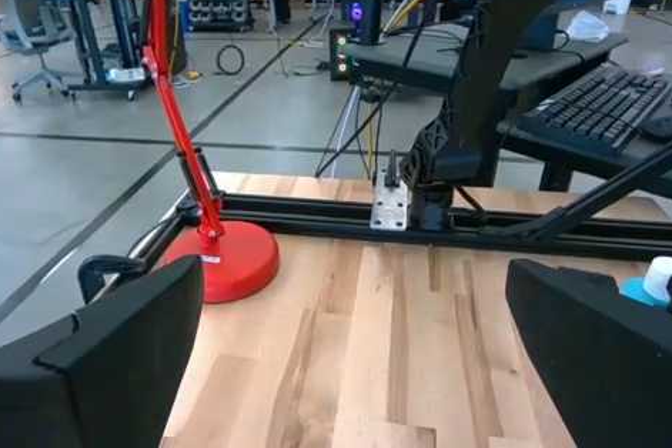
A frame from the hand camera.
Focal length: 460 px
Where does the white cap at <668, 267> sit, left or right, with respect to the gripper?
That's right.

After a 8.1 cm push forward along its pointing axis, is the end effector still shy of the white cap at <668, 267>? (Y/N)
Y.

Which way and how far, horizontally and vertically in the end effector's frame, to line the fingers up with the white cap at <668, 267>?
It's 24.3 cm right and 10.5 cm down.

